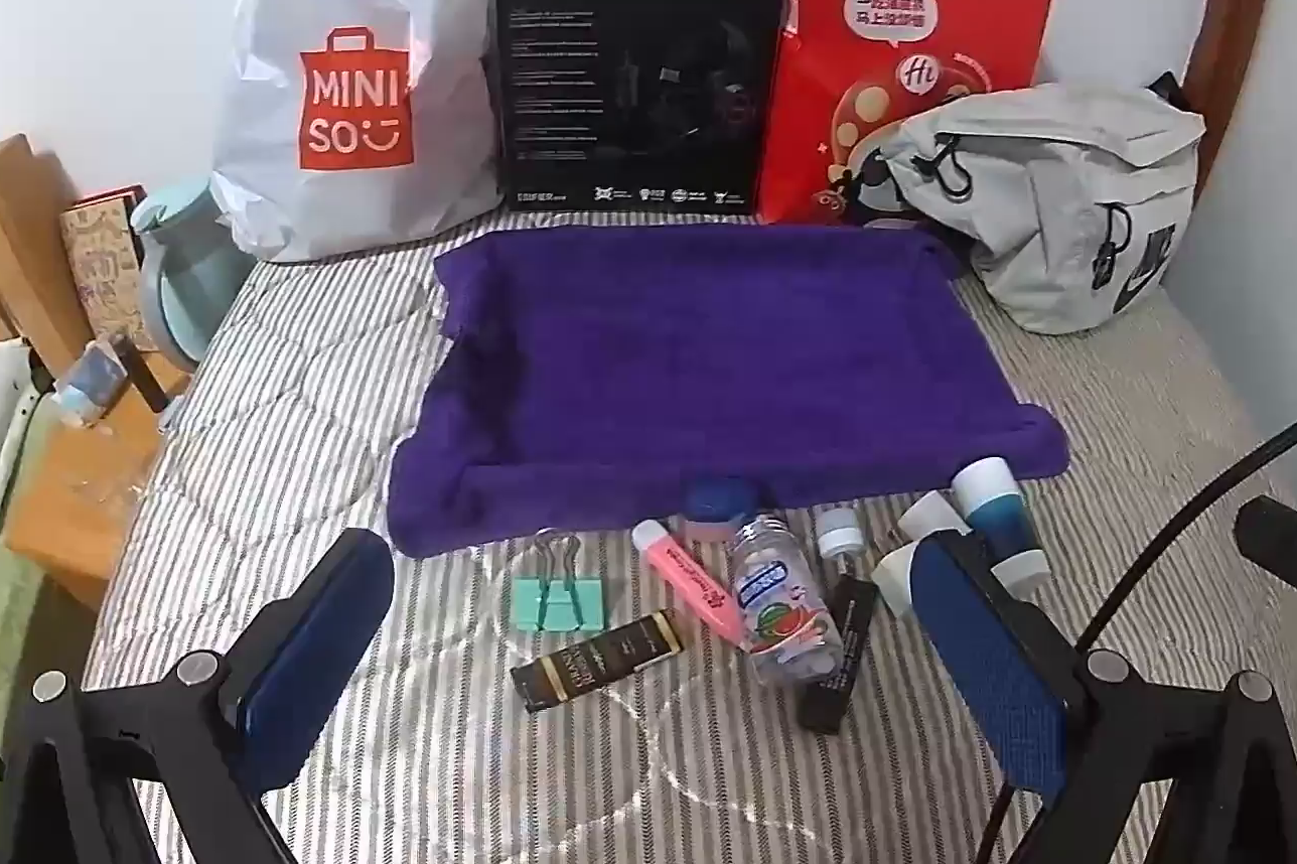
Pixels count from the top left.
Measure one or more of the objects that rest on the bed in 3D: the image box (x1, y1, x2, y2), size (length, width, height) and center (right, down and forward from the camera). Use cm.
1. clear plastic bottle: [730, 515, 844, 683]; [7.8, 3.5, 4.6]; [5.6, 8.0, 27.0] cm
2. purple towel: [388, 225, 1067, 556]; [37.9, 22.7, 4.2]; [5.3, -4.7, 37.1] cm

